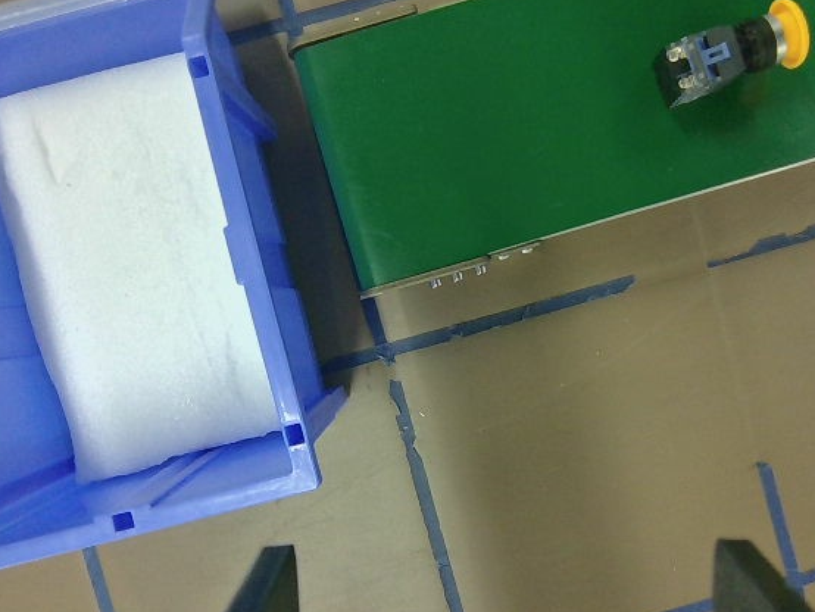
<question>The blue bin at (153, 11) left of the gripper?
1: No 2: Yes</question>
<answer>2</answer>
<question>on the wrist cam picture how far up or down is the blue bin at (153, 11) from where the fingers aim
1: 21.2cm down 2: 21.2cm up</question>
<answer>2</answer>
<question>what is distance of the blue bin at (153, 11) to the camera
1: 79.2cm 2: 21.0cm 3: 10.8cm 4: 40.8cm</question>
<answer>4</answer>
